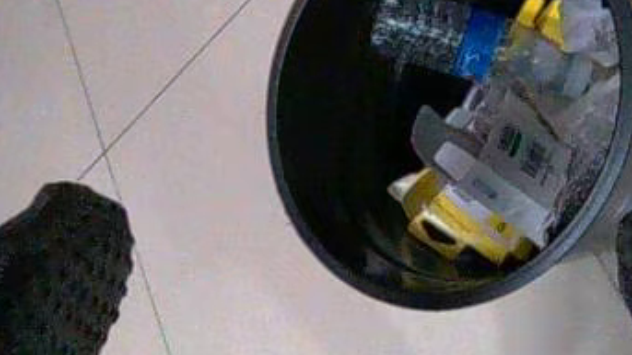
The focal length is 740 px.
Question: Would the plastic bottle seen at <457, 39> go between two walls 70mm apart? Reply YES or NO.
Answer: YES

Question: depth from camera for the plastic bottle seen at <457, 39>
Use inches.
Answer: 20.8in

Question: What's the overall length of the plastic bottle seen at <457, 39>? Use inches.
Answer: 6.1in

